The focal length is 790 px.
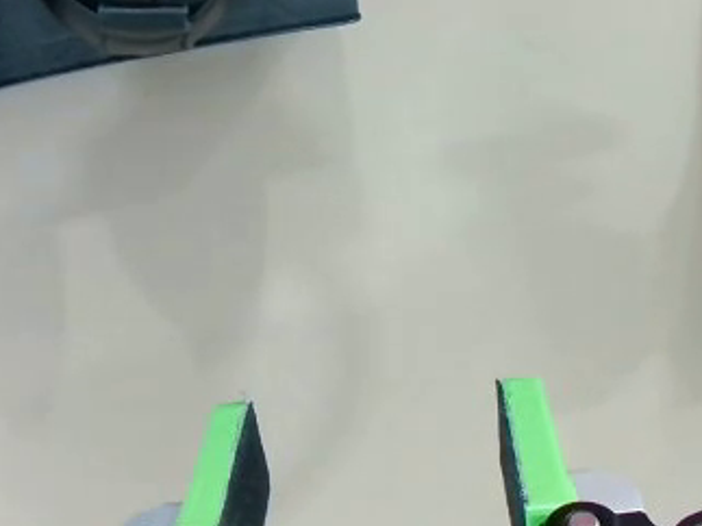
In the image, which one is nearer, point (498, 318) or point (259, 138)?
point (259, 138)

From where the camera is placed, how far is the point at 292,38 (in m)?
0.358

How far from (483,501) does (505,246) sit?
0.490ft

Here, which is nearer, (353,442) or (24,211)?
(24,211)

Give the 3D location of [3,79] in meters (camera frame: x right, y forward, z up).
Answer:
(-0.134, 0.277, 0.069)

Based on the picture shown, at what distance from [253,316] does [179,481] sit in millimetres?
97

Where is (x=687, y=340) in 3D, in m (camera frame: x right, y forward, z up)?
(0.203, 0.446, -0.048)

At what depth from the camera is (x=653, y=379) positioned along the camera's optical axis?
1.461 feet

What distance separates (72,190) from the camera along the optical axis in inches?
13.82

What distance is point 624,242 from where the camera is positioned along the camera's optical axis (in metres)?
0.421

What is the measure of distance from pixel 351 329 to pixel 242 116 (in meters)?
0.119

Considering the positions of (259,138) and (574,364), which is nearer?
(259,138)

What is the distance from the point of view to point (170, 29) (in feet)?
0.665

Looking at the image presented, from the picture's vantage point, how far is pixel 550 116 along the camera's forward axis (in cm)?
39.5

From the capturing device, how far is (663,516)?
1.551 feet

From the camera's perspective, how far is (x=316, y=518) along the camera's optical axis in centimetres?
41.5

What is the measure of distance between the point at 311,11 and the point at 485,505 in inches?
11.49

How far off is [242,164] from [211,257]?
1.84 inches

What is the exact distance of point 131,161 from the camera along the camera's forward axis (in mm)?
355

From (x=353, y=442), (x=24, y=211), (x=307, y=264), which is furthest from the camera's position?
(x=353, y=442)

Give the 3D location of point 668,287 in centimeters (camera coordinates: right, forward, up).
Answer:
(18.5, 43.4, -1.6)

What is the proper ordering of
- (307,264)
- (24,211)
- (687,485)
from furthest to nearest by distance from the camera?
(687,485), (307,264), (24,211)

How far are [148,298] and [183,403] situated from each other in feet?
0.185
